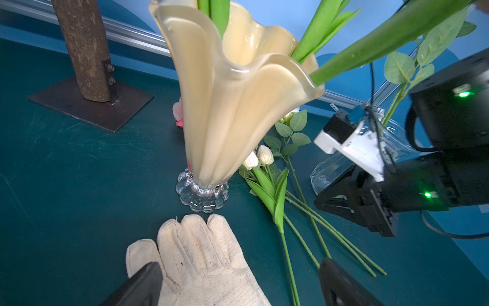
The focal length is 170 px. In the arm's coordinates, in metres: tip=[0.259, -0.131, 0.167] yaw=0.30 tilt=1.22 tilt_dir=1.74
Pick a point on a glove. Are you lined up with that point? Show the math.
Glove: pixel (207, 275)
Going straight down, the gripper lands at: (197, 295)
Gap right in the picture ~ 0.009 m
Gap up in the picture ~ 0.019 m
Picture right, in the arm's axes = (cos(yaw), sin(yaw)) = (cos(0.30), sin(0.30)) = (0.955, 0.296)
Picture up, in the arm's axes = (-sin(yaw), cos(yaw)) = (-0.296, 0.955)
Move = gap right * picture right + gap up * picture up = 0.009 * (0.955, 0.296) + 0.019 * (-0.296, 0.955) = (0.003, 0.021) m
Goal = tip + move = (0.259, -0.131) + (0.003, 0.021) = (0.262, -0.110) m
Length of the move = sqrt(0.003**2 + 0.021**2) = 0.021 m
Lined up (within 0.02 m)? 0.021 >= 0.02, so no
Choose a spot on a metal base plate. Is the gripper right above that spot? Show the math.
Metal base plate: pixel (107, 115)
Going straight down, the gripper lands at: (197, 295)
Gap right in the picture ~ -0.203 m
Gap up in the picture ~ 0.240 m
Picture right, in the arm's axes = (cos(yaw), sin(yaw)) = (cos(0.30), sin(0.30)) = (0.955, 0.296)
Picture up, in the arm's axes = (-sin(yaw), cos(yaw)) = (-0.296, 0.955)
Move = gap right * picture right + gap up * picture up = -0.203 * (0.955, 0.296) + 0.240 * (-0.296, 0.955) = (-0.265, 0.169) m
Goal = tip + move = (0.259, -0.131) + (-0.265, 0.169) = (-0.006, 0.038) m
Length of the move = sqrt((-0.265)**2 + 0.169**2) = 0.314 m
Lined up (within 0.02 m)? 0.314 >= 0.02, so no
